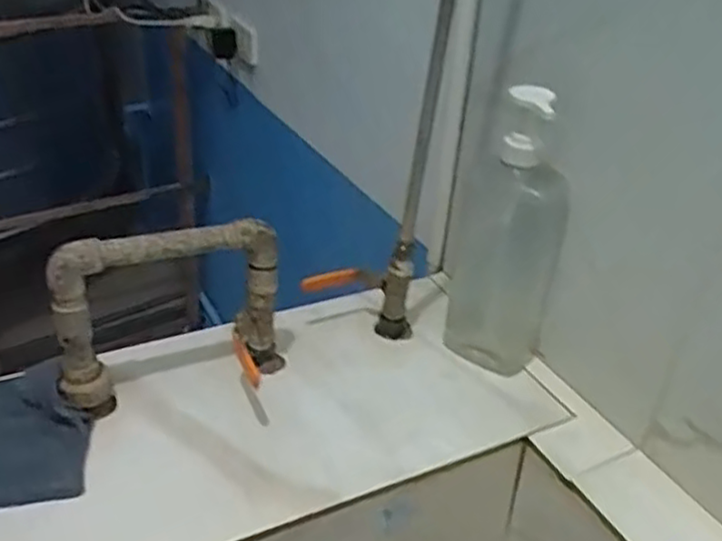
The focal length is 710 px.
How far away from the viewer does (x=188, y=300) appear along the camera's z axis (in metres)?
1.949

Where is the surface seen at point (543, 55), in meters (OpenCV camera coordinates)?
(0.169, -0.199, 0.658)

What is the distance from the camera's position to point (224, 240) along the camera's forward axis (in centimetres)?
60.5

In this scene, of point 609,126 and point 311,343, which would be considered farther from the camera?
point 311,343

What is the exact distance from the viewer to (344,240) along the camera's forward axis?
4.975 ft

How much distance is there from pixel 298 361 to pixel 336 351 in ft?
0.136

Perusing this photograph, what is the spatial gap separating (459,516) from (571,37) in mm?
449

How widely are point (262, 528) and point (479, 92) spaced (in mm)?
519

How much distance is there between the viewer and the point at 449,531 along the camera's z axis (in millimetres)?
660

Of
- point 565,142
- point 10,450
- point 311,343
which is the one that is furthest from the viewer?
point 311,343

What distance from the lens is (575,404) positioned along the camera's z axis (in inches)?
27.29

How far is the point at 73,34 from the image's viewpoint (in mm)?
1526

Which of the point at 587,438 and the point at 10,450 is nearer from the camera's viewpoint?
the point at 10,450

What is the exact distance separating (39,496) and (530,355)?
47.0 cm

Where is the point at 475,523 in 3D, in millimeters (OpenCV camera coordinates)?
(108, 240, 674)

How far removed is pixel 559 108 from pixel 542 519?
15.55 inches

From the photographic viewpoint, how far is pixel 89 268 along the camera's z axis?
0.556m

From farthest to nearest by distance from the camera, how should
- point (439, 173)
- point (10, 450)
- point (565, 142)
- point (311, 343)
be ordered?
point (439, 173), point (311, 343), point (565, 142), point (10, 450)

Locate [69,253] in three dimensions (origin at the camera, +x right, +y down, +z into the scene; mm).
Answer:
(-226, -13, 547)

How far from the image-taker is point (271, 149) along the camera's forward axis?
4.948 feet

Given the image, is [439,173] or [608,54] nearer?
[608,54]

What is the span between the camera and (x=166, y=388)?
0.666 m

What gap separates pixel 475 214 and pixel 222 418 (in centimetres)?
33.3
